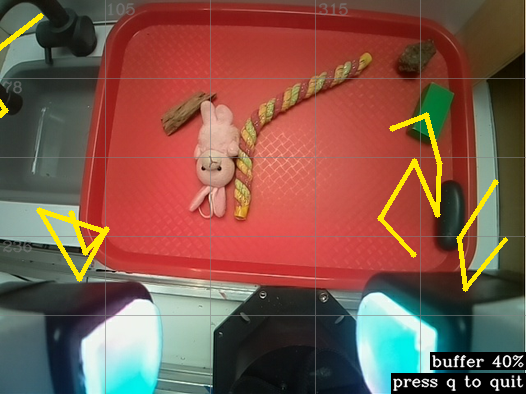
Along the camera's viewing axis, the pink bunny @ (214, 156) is 26 cm out.
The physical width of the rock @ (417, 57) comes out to 3 cm.
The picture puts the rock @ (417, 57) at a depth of 28 cm.
